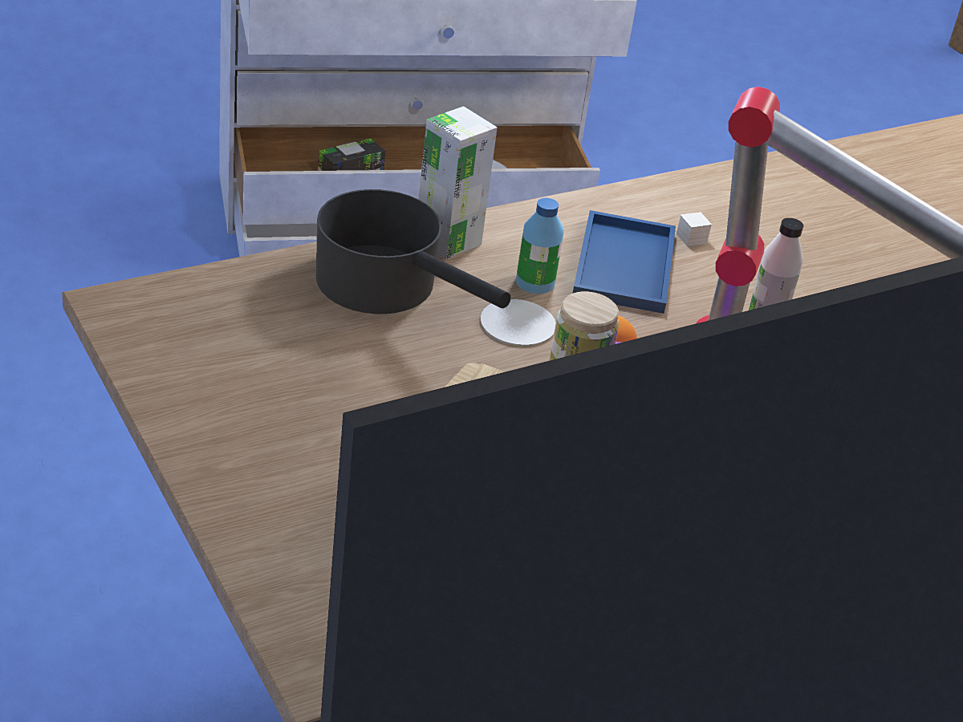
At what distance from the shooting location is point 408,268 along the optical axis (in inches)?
81.45

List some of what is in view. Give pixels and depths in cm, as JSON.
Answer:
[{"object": "coaster", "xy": [518, 323], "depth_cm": 211.4}, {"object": "box", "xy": [457, 176], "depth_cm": 214.3}]

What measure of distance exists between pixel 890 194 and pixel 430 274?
62.2cm

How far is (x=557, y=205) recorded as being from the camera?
6.966ft

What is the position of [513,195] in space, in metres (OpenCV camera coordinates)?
(0.072, -0.378, 3.524)

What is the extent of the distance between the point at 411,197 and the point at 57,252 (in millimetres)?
1619

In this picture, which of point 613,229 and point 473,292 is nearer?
point 473,292

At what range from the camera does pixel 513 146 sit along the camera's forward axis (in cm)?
376.7

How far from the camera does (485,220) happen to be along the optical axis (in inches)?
91.36

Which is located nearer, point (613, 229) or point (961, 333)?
point (961, 333)

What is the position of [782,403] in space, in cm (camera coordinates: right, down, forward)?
(28.4, 4.0, 145.9)

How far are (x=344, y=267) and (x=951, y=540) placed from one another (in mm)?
846

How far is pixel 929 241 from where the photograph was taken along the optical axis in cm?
188.1

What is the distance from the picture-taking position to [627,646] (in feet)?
5.192

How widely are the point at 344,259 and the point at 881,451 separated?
30.97 inches

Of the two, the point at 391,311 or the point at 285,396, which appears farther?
the point at 391,311

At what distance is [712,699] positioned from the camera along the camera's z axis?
173.8 centimetres

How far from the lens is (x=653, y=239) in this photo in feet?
7.627
